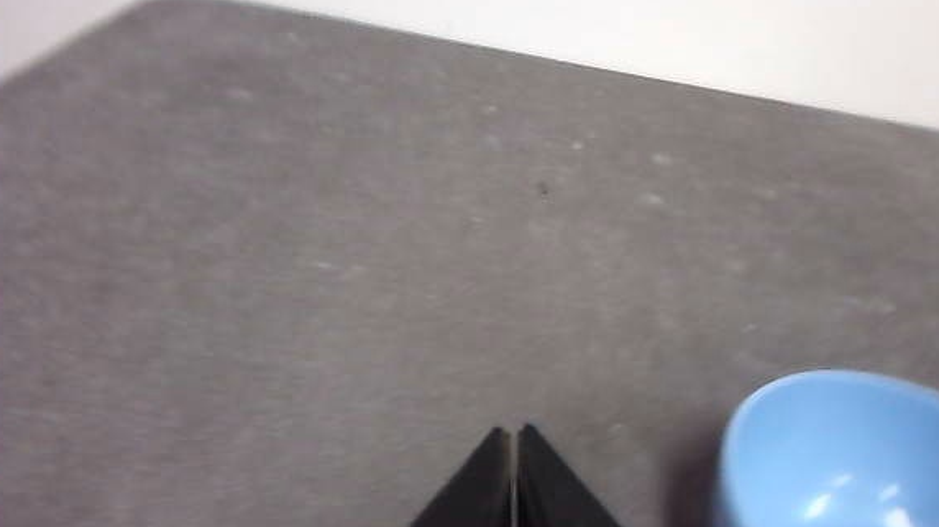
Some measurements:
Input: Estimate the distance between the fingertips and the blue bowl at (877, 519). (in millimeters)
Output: 215 millimeters from the fingertips.
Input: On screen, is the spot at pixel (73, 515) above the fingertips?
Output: No.
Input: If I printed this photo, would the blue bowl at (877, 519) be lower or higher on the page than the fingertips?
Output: The blue bowl at (877, 519) is lower in the photo.
